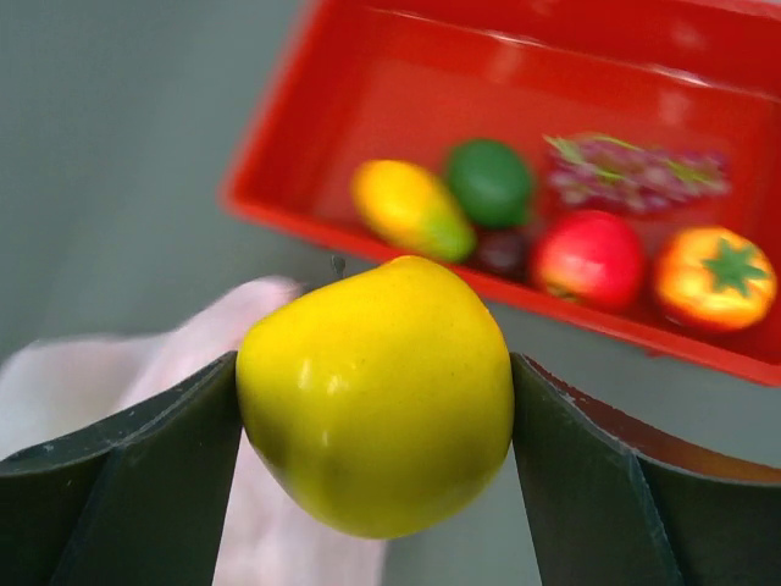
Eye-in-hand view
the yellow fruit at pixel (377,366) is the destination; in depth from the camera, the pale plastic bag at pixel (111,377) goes closer
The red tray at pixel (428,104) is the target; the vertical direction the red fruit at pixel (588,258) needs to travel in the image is up.
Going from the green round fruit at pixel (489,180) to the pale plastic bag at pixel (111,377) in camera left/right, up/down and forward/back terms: 0.313 metres left, 0.161 metres down and 0.015 metres forward.
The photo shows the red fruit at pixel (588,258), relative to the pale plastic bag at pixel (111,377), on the right.
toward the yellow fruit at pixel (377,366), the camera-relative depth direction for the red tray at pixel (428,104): closer
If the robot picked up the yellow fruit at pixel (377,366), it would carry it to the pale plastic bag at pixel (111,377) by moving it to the left in the frame.
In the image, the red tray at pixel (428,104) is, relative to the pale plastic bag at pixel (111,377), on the right.
